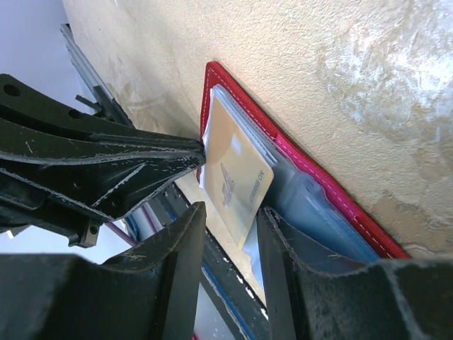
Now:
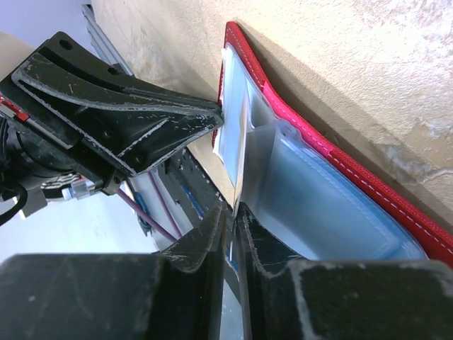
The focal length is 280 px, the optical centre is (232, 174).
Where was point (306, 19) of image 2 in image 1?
[272, 78]
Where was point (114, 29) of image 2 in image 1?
[92, 52]
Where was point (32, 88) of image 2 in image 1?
out of view
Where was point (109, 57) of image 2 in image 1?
[90, 78]
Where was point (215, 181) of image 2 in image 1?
hidden
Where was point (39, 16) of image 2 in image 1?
[16, 38]
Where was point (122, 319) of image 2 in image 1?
on the gripper
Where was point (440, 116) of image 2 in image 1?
[406, 194]
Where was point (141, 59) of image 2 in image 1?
[120, 85]
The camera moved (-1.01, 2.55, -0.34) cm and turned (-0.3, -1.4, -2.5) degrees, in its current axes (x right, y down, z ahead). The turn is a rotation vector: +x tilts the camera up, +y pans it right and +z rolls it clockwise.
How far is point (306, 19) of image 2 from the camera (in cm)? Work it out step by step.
In image 1: (272, 78)
Lens distortion: small
Corrected for the turn = (272, 78) rotated by (0.3, 1.4, 2.5) degrees = (283, 78)
Shift in y = 78 − 19 = 59 px
Pixels from centre = 78 − 174 = -96 px
Depth = (focal length × move down − pixels from centre × move ahead) / shift = (280 × 2.55 − (-96) × (-0.34)) / 59 = (714 − 32.64) / 59 = 681.36 / 59 = 11.5 cm
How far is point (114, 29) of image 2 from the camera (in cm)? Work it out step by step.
In image 1: (92, 52)
Lens distortion: small
Corrected for the turn = (92, 52) rotated by (0.3, 1.4, 2.5) degrees = (106, 46)
Shift in y = 46 − 29 = 17 px
Pixels from centre = 46 − 174 = -128 px
Depth = (focal length × move down − pixels from centre × move ahead) / shift = (280 × 2.55 − (-128) × (-0.34)) / 17 = (714 − 43.52) / 17 = 670.48 / 17 = 39.4 cm
